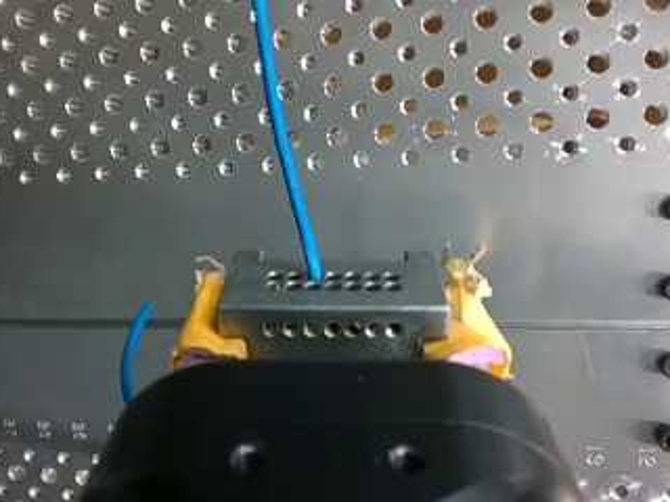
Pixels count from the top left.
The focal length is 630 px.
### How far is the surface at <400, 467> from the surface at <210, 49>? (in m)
About 0.230 metres apart.

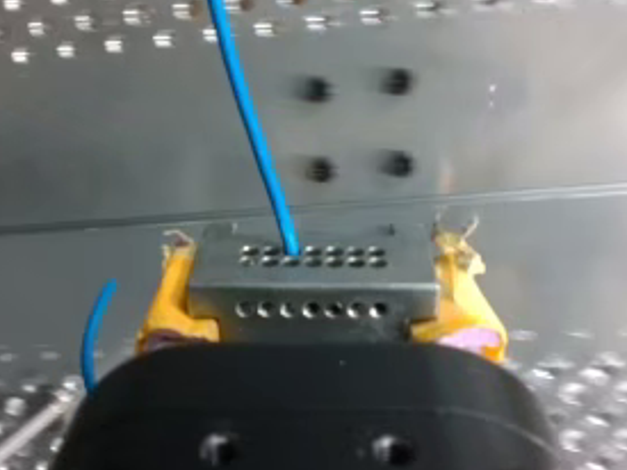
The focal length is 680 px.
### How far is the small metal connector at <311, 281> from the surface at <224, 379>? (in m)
About 0.039 metres apart.

